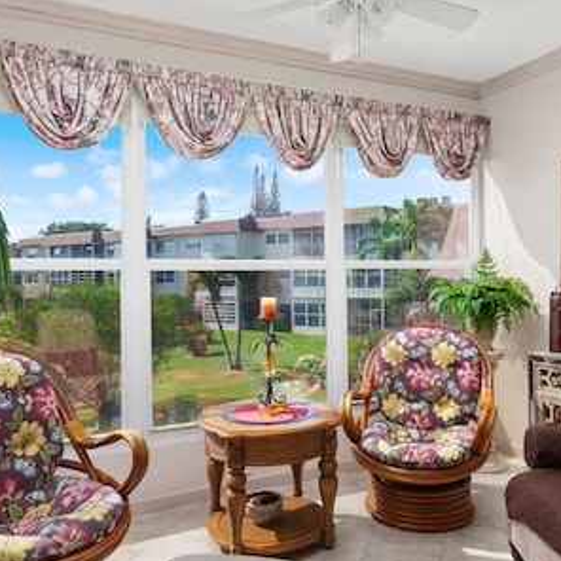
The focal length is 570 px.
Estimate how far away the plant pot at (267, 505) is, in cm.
291.4
